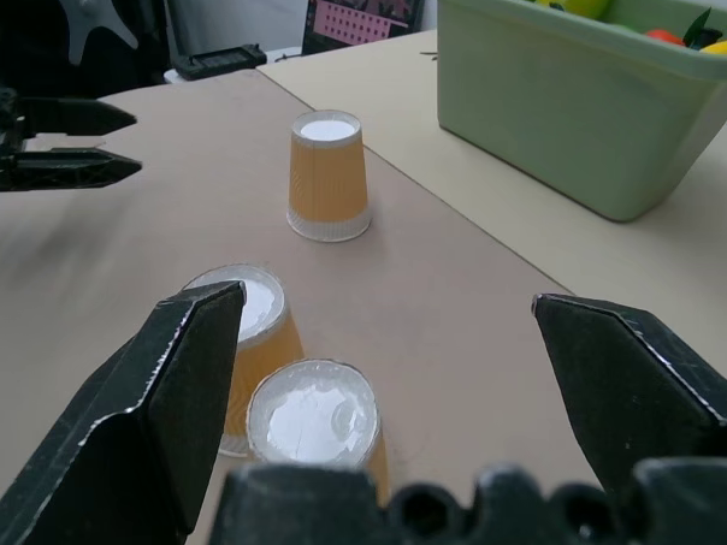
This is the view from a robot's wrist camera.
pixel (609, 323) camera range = 7.6cm
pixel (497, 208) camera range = 43.4cm
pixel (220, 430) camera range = 8.3cm
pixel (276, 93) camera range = 61.5cm
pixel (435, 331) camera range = 32.3cm
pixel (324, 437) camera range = 16.9cm
